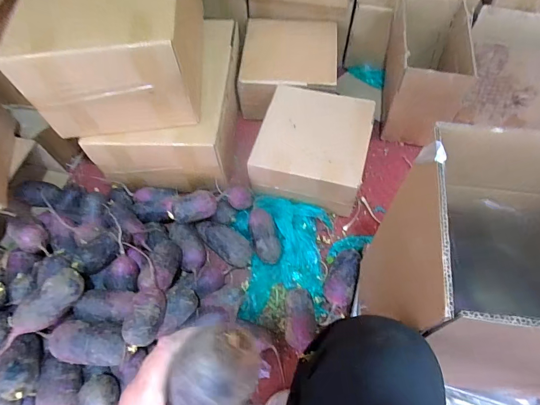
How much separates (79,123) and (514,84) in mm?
1002

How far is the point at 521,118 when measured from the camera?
0.923 m

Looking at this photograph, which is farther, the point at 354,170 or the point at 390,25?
the point at 390,25

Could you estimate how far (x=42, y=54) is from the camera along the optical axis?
58.5 centimetres

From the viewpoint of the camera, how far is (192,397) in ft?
0.807

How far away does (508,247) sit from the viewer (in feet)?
1.635

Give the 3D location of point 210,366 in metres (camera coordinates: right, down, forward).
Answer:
(-0.040, 0.112, 0.242)

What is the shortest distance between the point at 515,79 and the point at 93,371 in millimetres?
1112

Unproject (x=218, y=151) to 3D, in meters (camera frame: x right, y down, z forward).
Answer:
(-0.113, -0.111, 0.772)

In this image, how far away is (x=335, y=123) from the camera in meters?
0.816

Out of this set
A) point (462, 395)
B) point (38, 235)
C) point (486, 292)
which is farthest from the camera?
point (38, 235)

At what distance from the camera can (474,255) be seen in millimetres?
534

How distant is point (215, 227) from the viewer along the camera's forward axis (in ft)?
2.680

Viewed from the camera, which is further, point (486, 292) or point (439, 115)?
point (439, 115)

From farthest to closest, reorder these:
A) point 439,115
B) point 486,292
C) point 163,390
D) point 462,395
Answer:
point 439,115
point 462,395
point 486,292
point 163,390

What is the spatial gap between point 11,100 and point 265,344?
0.906m

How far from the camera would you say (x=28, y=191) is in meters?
0.873

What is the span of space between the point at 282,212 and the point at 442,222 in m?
0.536

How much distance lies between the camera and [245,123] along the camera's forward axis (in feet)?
3.301

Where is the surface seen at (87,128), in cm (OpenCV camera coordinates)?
(-37.4, -15.1, 72.7)

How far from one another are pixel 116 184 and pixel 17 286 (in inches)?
11.90

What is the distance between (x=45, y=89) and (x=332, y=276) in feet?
2.151

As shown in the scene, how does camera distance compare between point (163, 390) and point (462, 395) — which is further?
point (462, 395)
